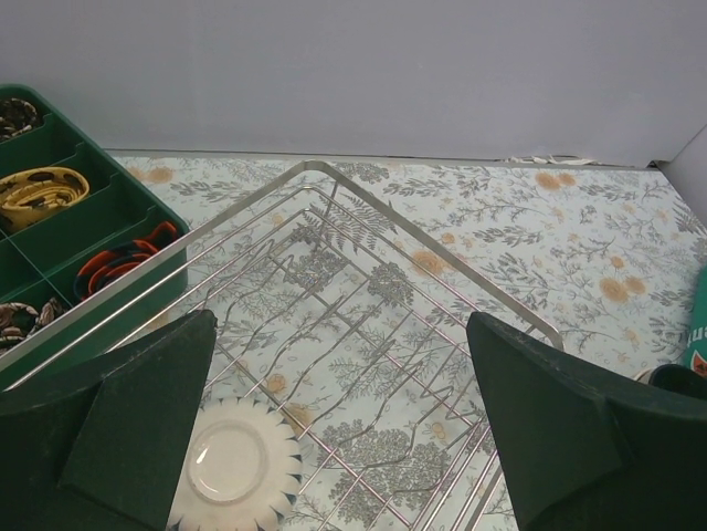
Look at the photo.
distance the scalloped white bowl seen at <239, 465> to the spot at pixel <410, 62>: 49.9 cm.
